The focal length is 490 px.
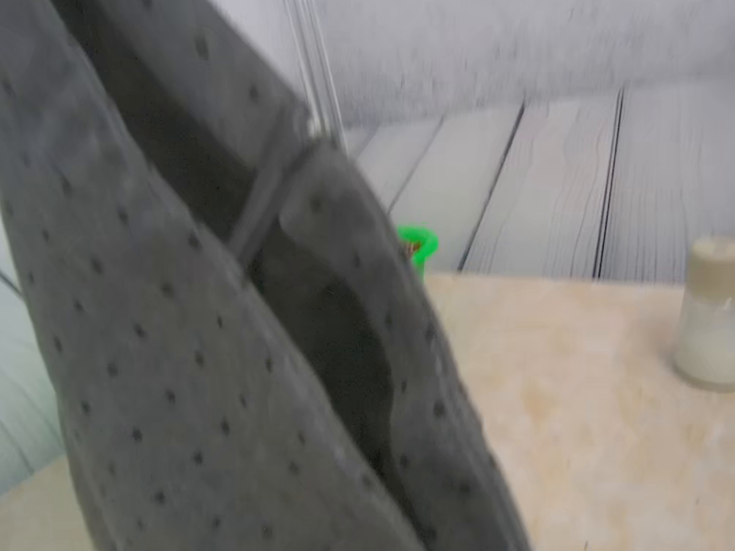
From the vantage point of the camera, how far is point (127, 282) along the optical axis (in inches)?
6.84

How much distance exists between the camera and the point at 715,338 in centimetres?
38.0

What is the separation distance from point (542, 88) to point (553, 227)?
182 mm

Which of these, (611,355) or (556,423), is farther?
(611,355)

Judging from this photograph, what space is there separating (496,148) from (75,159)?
0.637 m

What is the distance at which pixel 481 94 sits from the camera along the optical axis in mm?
725

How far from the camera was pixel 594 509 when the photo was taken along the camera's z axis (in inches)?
12.50

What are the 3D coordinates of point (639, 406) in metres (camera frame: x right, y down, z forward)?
(0.229, 0.103, 0.391)

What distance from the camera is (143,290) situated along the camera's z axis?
6.78 inches

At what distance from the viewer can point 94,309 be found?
18.8 cm

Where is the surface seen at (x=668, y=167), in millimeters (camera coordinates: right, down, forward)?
(382, -128, 597)

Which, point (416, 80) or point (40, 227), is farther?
point (416, 80)

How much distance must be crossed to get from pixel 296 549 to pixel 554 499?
23.1 centimetres

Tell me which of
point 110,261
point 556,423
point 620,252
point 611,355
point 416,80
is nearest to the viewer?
point 110,261

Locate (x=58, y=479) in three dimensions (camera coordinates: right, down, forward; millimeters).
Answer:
(-285, 179, 476)

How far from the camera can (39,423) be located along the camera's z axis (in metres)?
0.537

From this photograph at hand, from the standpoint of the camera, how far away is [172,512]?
0.209 meters

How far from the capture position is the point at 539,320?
0.545 meters

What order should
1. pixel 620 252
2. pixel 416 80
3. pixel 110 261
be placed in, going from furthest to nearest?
pixel 416 80, pixel 620 252, pixel 110 261

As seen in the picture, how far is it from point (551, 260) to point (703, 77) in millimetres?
277

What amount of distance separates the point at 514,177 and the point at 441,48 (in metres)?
0.212

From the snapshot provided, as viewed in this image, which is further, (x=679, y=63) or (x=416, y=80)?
(x=416, y=80)

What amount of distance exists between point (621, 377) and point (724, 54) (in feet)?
1.292
